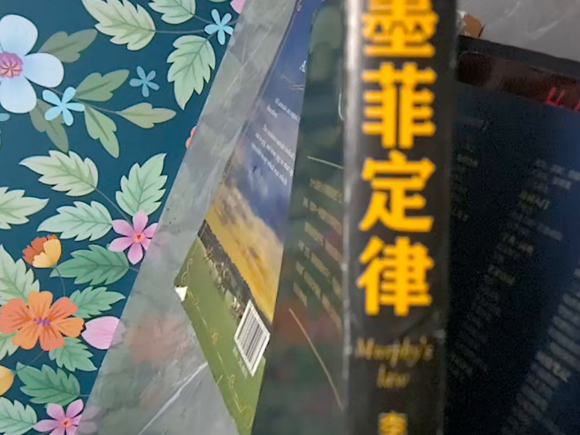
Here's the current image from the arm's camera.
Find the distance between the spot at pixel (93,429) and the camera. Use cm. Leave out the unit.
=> 58.8
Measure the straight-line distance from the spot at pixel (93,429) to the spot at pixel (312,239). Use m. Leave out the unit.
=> 0.493
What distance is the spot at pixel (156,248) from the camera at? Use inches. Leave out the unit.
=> 22.5
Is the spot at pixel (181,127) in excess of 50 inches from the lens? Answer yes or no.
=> No
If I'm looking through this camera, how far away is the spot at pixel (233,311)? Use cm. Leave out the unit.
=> 26.9
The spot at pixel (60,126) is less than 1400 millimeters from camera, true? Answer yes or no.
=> Yes
